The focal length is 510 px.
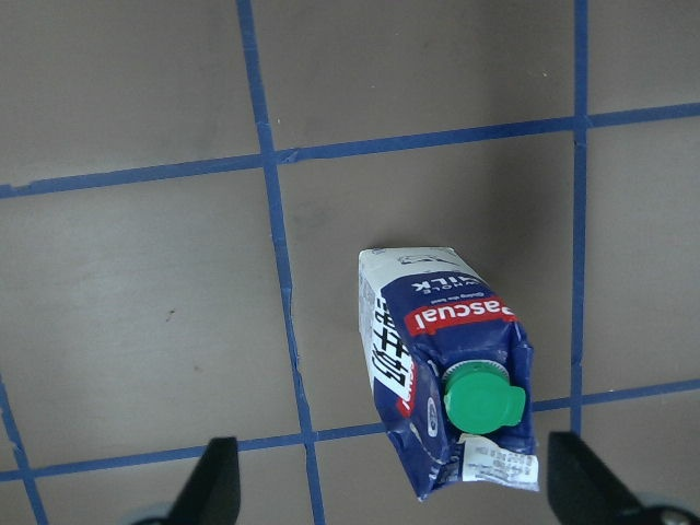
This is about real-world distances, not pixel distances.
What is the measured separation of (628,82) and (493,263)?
167 mm

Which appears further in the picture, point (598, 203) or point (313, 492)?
point (313, 492)

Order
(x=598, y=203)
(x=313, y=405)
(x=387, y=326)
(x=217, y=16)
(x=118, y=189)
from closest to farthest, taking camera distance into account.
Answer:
(x=387, y=326) → (x=217, y=16) → (x=118, y=189) → (x=598, y=203) → (x=313, y=405)

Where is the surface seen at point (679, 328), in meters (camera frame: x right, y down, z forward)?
(0.278, 0.060, 0.433)

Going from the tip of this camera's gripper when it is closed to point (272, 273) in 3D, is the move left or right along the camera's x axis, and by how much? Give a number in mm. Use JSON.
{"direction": "left", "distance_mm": 77}

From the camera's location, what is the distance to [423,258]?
0.33 m

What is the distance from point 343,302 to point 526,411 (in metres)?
0.20

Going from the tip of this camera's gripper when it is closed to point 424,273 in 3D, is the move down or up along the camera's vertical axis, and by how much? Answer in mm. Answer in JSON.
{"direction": "up", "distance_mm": 51}

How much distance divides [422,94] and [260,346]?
0.23m

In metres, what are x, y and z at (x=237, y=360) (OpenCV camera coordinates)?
(-0.098, 0.083, 0.416)

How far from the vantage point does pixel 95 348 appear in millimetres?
406

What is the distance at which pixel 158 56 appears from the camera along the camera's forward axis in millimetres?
353

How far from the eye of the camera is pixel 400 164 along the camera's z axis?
0.38m

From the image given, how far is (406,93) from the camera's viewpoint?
1.212ft

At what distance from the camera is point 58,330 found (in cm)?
40.1

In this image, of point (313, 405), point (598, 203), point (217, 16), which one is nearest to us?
point (217, 16)

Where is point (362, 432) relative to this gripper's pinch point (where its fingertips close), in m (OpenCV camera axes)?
(-0.006, 0.091, 0.281)

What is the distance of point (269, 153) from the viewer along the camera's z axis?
1.230ft

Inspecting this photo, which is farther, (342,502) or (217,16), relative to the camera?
(342,502)

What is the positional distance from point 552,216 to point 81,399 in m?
0.41

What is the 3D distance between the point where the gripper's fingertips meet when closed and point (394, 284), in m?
0.14

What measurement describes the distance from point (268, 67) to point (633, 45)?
0.27 m

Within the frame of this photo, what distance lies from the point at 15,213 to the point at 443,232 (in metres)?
0.32

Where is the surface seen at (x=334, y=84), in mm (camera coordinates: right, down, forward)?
(-16, -126, 365)

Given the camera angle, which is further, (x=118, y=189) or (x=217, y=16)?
(x=118, y=189)

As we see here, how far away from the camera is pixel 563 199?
39.7 cm

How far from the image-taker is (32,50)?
347 mm
